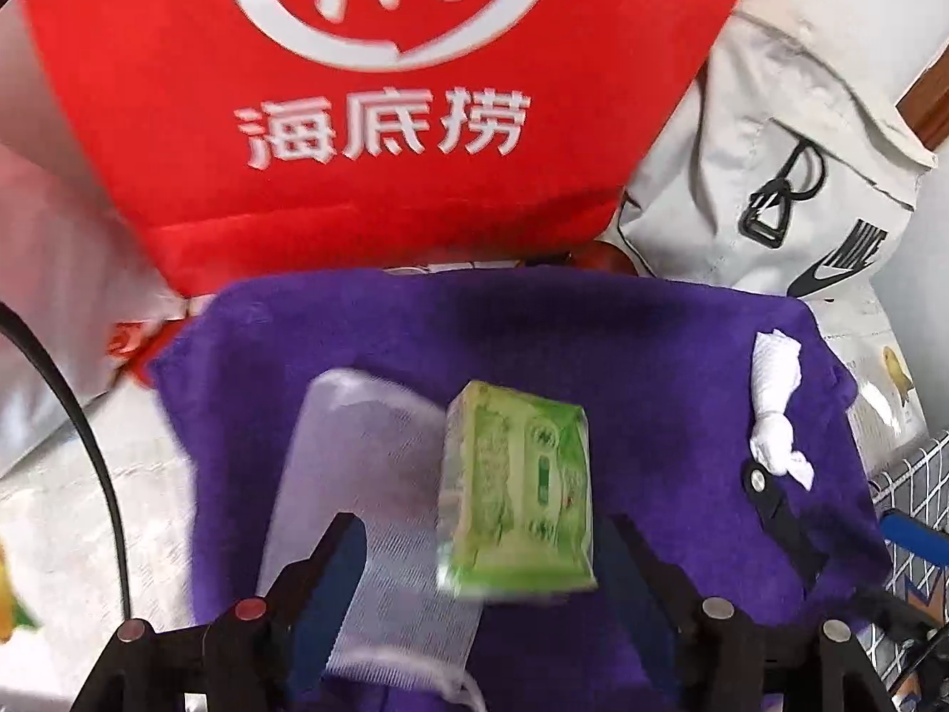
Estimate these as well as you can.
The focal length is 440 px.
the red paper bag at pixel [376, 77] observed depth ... 4.0 inches
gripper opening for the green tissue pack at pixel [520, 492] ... 2.3 inches
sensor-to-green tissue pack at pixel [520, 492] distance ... 5.7 inches
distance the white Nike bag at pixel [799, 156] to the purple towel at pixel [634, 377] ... 6.0 inches
